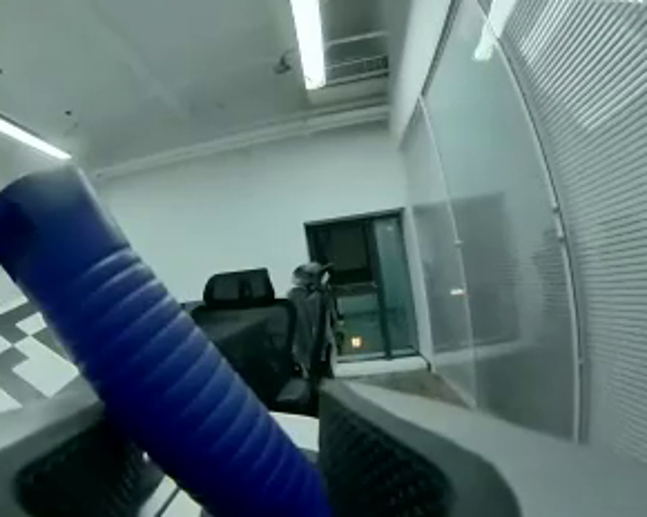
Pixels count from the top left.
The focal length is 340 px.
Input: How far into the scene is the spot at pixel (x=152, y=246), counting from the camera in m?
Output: 4.09 m
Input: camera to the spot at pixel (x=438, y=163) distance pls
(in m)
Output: 2.71 m
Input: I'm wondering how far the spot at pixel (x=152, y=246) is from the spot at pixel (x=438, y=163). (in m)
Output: 3.55 m
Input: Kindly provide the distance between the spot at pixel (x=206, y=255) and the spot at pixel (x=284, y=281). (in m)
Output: 1.06 m
